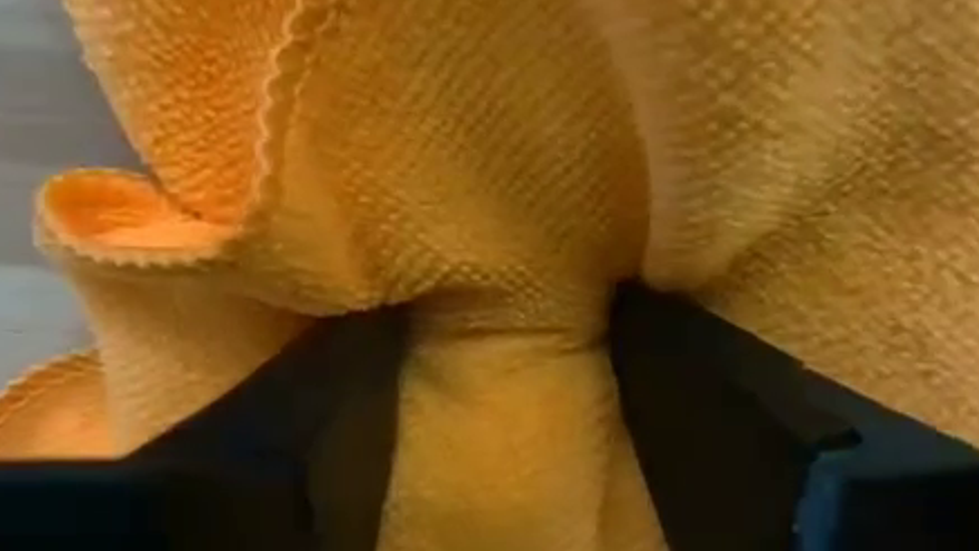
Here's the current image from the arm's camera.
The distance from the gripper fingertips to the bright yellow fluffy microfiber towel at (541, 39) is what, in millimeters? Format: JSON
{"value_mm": 45}
